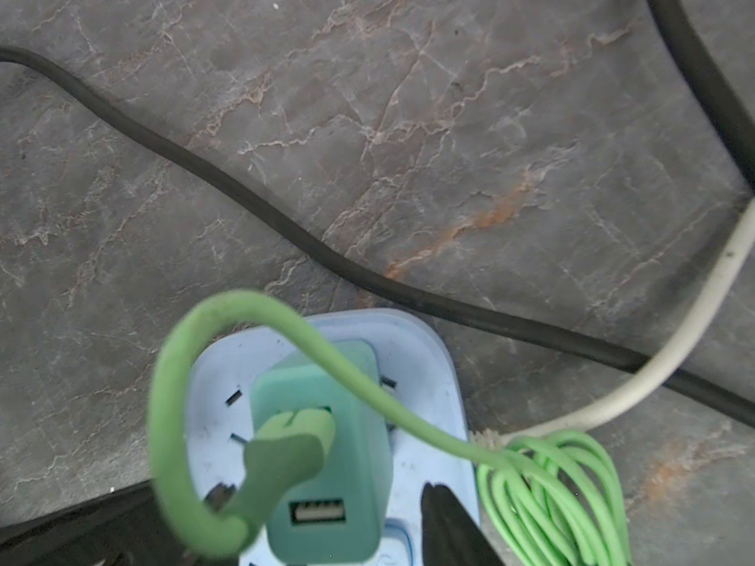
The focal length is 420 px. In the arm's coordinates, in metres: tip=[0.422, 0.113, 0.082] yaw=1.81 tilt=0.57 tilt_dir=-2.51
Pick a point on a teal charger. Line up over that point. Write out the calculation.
Teal charger: pixel (365, 464)
Spot straight below the gripper: (331, 506)
Error right in the picture ≈ 0.009 m
Error up in the picture ≈ 0.011 m
Picture right, in the arm's axes = (cos(yaw), sin(yaw)) = (cos(1.81), sin(1.81)) = (-0.237, 0.972)
Picture up, in the arm's axes = (-sin(yaw), cos(yaw)) = (-0.972, -0.237)
Move = error right * picture right + error up * picture up = 0.009 * (-0.237, 0.972) + 0.011 * (-0.972, -0.237) = (-0.013, 0.006) m
Target = tip + move = (0.422, 0.113) + (-0.013, 0.006) = (0.409, 0.119) m
Length of the move = sqrt((-0.013)^2 + 0.006^2) = 0.014 m
Lined up before the move (within 0.02 m)? 0.014 < 0.02, so yes
